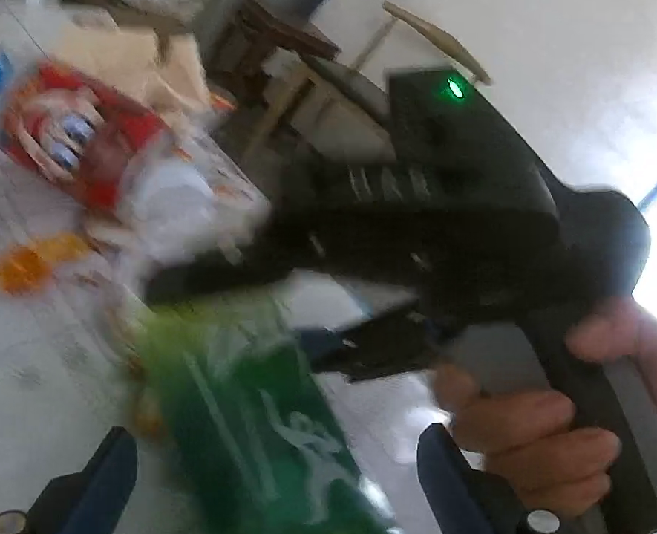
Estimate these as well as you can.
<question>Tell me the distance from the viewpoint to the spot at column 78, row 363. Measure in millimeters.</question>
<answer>About 166 millimeters.</answer>
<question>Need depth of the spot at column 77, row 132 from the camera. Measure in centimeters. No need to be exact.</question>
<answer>It's roughly 19 centimeters from the lens.</answer>
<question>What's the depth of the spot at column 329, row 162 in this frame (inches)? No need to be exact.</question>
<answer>5 inches from the camera.</answer>
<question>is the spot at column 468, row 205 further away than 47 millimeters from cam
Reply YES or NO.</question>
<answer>YES</answer>
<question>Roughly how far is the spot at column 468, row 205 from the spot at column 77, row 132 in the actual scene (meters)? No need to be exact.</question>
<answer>Straight line: 0.19 meters.</answer>
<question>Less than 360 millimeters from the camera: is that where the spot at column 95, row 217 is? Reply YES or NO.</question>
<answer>YES</answer>
